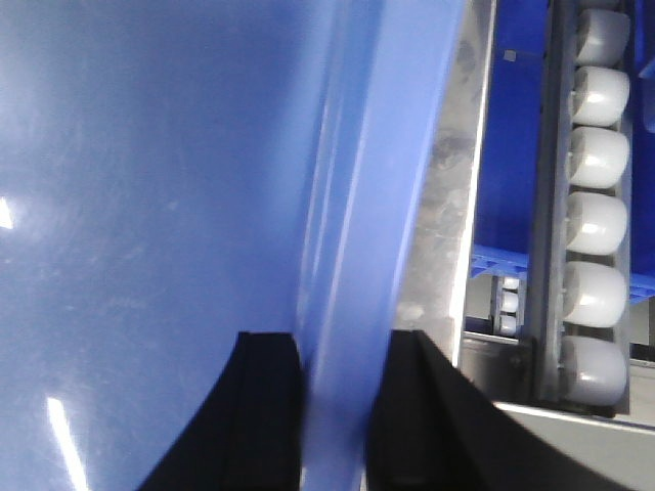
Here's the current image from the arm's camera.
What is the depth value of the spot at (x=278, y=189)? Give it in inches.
~7.5 in
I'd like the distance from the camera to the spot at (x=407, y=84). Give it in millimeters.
~87 mm
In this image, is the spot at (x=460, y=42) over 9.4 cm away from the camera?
yes
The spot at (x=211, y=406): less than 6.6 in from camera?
yes
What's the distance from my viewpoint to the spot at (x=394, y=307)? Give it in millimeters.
~93 mm
